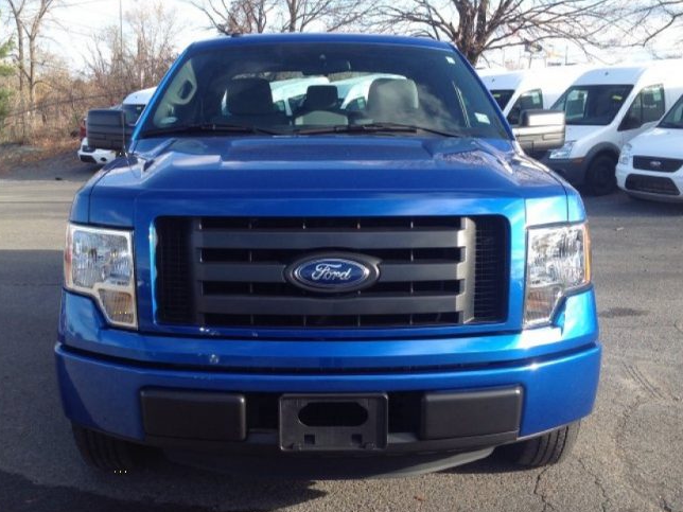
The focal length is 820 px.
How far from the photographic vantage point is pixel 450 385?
285cm

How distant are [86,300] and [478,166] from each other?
159cm

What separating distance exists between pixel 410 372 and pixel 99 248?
123 centimetres

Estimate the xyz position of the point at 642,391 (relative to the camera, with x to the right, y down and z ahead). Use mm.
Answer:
(1756, 793, 4819)

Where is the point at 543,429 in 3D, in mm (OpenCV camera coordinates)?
(750, 646, 3055)

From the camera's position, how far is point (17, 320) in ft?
21.0

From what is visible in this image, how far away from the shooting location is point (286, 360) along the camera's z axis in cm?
284

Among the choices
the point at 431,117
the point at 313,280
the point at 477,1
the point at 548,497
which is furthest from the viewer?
the point at 477,1

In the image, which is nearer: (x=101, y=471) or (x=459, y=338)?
(x=459, y=338)

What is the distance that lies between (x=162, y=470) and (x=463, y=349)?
164cm

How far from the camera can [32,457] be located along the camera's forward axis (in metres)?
3.85

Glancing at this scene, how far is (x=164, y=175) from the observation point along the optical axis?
3.09 m

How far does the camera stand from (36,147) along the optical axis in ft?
112

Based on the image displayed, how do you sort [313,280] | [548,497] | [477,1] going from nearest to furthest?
[313,280] → [548,497] → [477,1]

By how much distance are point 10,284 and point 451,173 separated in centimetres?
591

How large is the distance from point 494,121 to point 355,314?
1.93 m

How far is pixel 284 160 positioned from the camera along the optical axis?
127 inches

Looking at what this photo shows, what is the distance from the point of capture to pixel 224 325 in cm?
295

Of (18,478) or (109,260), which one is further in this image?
(18,478)

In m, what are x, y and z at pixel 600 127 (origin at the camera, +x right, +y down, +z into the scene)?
(4.73, -2.34, 15.06)

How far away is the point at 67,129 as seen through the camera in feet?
116

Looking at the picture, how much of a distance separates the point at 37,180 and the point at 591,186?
662 inches

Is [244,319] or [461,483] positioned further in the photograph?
[461,483]
